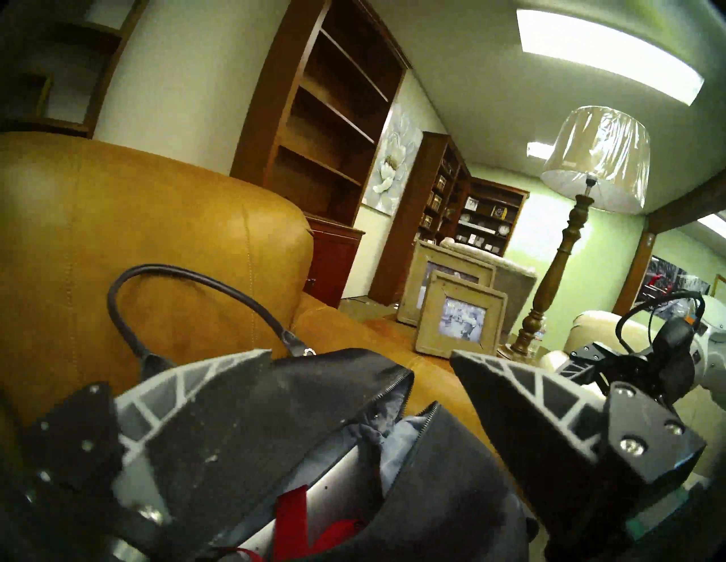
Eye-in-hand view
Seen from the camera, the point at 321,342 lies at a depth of 0.62 meters.
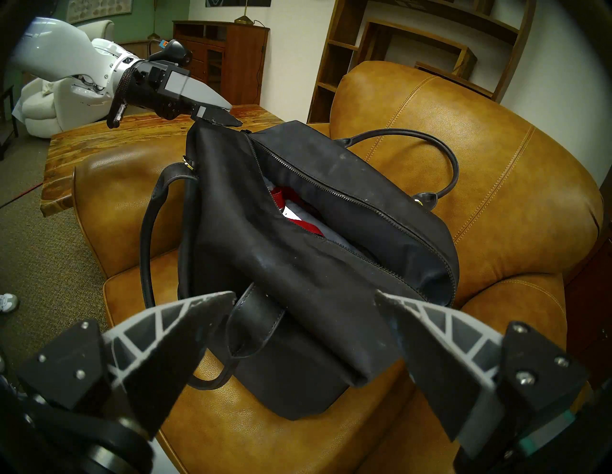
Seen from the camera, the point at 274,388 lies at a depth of 0.28 meters.
